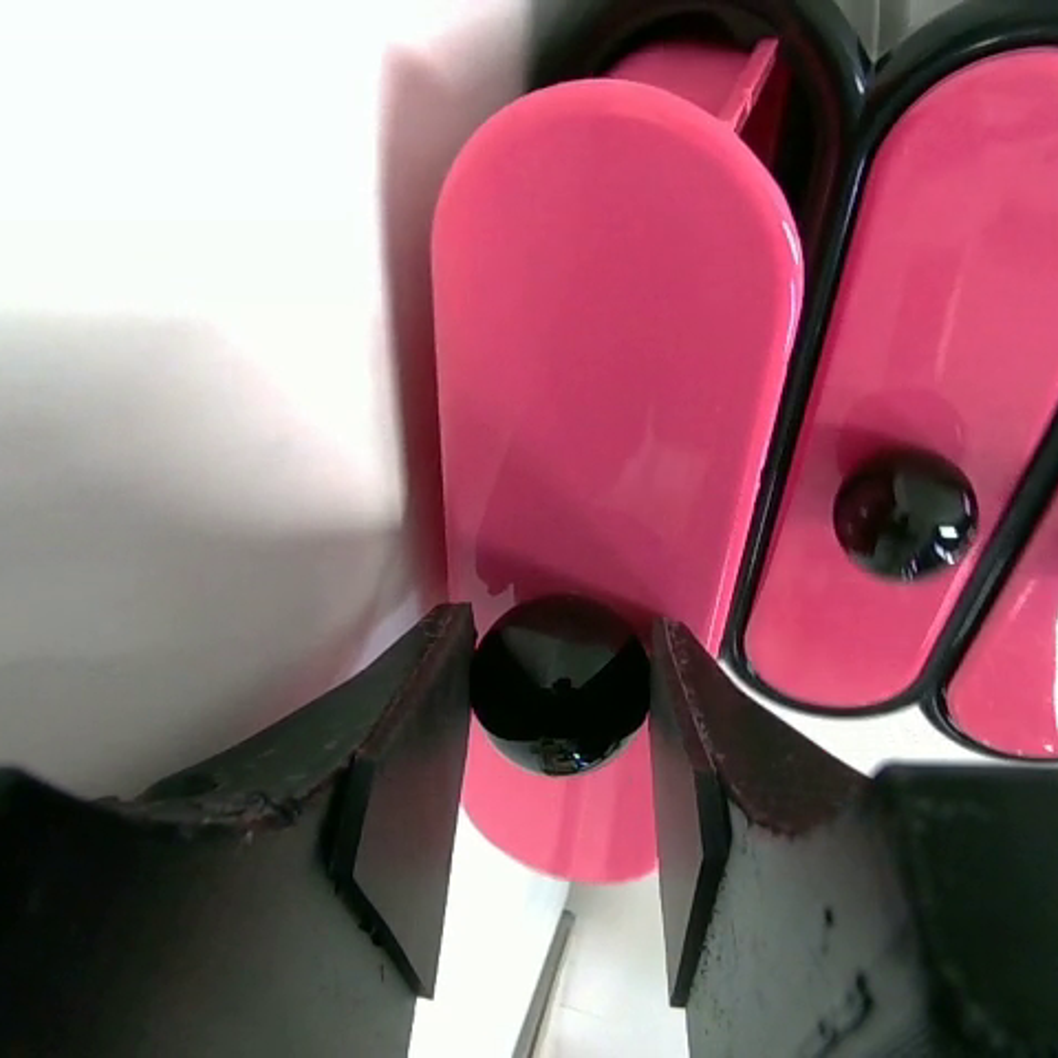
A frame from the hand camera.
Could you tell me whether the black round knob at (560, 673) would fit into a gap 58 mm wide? yes
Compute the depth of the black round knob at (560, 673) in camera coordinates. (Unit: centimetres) about 13.8 cm
